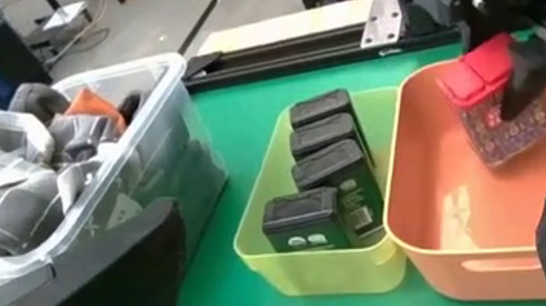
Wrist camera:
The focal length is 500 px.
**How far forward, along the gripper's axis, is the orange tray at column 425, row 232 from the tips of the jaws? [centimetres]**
25.4 cm

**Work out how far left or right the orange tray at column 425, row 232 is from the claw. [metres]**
Right 0.077 m

